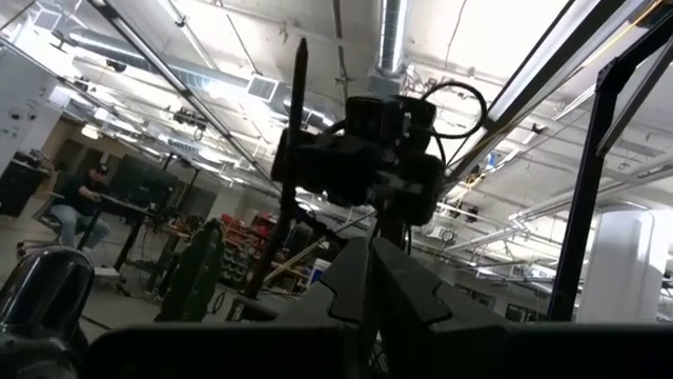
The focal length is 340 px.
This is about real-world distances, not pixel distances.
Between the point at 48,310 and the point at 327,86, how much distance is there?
10.963 ft

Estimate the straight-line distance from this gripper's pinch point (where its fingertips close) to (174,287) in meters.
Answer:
0.442

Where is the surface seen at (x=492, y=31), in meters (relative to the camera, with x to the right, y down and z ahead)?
(0.981, -1.042, 2.170)

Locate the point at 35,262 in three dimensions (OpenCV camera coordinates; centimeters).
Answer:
(-22.8, 5.2, 25.2)

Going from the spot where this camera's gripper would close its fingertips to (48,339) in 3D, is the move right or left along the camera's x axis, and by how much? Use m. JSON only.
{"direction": "left", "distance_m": 0.215}

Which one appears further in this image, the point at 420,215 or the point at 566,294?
the point at 566,294

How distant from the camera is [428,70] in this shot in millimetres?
2680

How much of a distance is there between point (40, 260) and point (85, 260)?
32 millimetres

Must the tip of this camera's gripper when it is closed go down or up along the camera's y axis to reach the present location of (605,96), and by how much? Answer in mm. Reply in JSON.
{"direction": "up", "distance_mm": 232}

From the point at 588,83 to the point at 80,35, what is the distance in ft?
15.879

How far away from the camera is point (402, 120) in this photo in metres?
0.340

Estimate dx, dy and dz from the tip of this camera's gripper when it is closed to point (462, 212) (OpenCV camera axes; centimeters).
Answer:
(157.4, 22.0, 430.1)

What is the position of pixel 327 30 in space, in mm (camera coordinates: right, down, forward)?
(-96, -1288, 2676)

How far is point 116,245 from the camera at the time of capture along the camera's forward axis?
12.828 ft

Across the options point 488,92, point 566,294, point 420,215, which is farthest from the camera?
point 488,92

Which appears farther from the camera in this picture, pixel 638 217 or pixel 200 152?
pixel 200 152

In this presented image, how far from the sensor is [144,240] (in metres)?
4.136

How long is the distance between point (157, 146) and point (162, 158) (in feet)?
0.701

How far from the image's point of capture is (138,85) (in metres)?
4.567

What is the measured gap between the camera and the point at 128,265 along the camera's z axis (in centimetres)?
394.8

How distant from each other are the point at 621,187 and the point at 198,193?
463.9 centimetres

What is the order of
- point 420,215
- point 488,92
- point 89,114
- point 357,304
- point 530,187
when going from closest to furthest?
point 357,304
point 420,215
point 488,92
point 530,187
point 89,114

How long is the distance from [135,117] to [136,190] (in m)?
1.081

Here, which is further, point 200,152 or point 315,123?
point 200,152

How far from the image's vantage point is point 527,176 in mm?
3410

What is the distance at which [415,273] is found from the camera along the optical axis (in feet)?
0.258

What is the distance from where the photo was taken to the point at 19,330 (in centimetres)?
22.9
